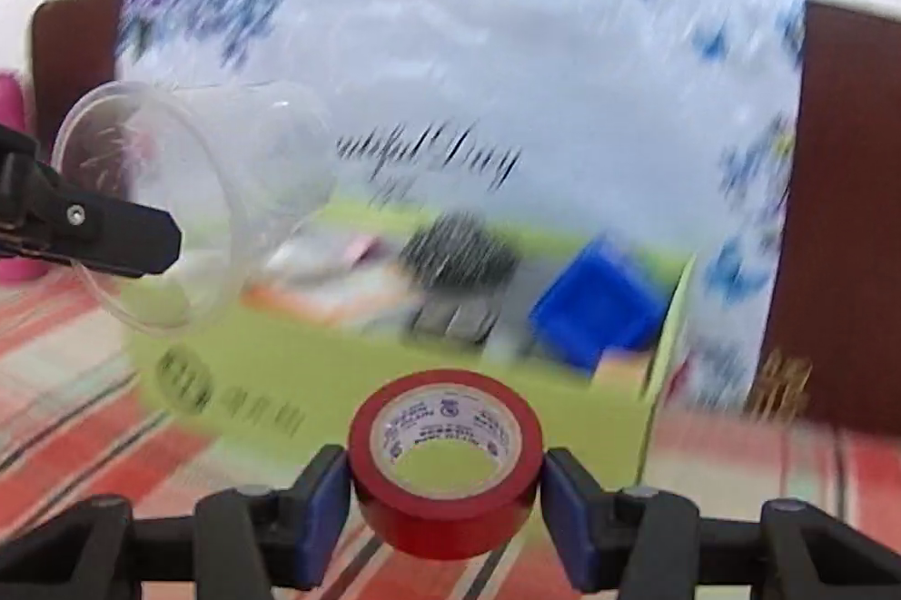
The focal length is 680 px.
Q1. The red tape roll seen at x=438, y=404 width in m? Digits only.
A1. 0.035

